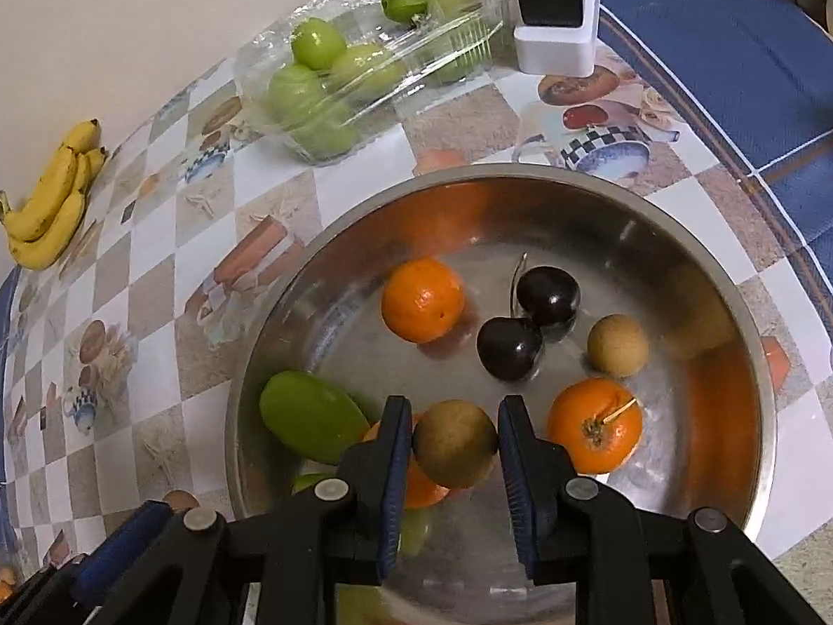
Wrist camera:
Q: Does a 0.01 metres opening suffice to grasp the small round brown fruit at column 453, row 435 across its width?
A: no
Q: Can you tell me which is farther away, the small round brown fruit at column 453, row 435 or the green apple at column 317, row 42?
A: the green apple
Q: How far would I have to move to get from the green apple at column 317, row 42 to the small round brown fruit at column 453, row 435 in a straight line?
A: 11.3 inches
